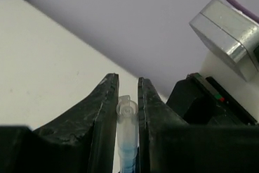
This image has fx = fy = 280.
The separation between the fingertips and the blue pen at (x=127, y=152) measures 1.5 in.
